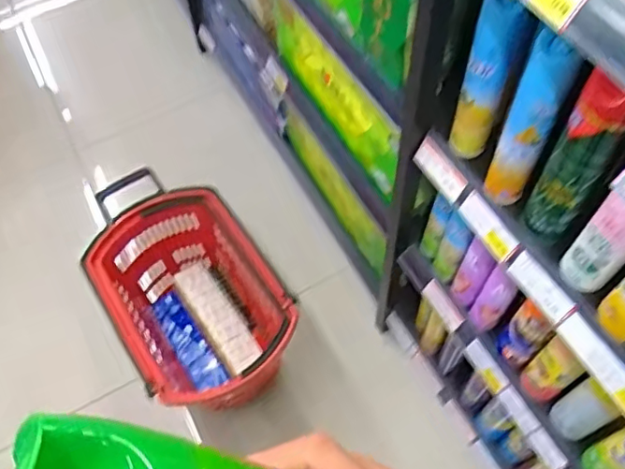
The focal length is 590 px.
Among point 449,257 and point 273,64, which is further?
point 273,64

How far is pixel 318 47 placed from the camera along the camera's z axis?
3.832 ft

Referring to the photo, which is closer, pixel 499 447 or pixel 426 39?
pixel 426 39

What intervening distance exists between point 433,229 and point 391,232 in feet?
0.297

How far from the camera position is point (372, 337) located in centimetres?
156.8

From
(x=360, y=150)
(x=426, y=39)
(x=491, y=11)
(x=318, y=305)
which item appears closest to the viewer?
(x=491, y=11)

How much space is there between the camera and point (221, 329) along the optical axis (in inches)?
52.85

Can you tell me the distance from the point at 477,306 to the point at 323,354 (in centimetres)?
72.8

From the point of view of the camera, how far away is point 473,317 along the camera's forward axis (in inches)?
39.54

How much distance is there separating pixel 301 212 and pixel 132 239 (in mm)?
527

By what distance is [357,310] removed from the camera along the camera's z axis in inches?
62.27

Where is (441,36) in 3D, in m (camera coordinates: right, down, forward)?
(0.155, -0.238, 0.705)

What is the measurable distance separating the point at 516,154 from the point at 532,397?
0.468 meters

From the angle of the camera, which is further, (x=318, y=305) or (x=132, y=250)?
(x=318, y=305)

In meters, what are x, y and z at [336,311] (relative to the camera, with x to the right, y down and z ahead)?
(0.065, 0.209, 1.595)

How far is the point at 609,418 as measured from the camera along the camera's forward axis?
34.25 inches

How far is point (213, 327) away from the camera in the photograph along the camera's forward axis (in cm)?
134.0

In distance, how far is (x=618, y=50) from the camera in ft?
1.523

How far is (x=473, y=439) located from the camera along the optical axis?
126.3cm

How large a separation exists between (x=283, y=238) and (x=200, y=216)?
422mm

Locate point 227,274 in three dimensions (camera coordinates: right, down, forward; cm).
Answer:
(-20.2, 9.6, 139.3)

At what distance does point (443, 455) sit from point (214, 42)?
1396 mm

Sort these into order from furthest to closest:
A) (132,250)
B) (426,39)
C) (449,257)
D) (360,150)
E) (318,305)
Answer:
1. (318,305)
2. (132,250)
3. (360,150)
4. (449,257)
5. (426,39)
